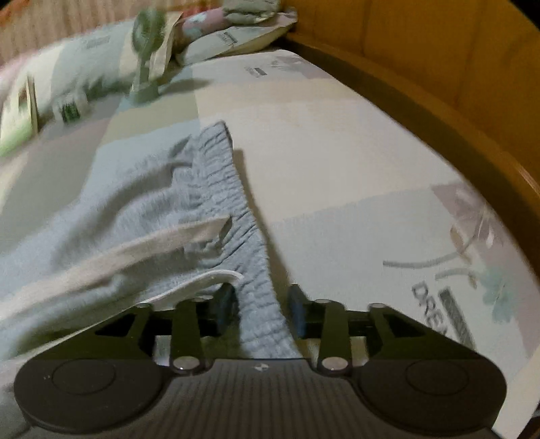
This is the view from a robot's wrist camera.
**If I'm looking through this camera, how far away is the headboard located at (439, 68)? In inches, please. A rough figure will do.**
The camera is 9 in from the headboard located at (439, 68).

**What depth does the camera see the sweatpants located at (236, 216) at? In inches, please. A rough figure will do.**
6 in.

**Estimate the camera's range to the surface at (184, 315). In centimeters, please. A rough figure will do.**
It's 9 cm away.

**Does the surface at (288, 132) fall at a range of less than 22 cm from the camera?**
no

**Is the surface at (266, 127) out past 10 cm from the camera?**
yes

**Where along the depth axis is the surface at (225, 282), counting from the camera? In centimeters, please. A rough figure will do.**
It's about 14 cm away.

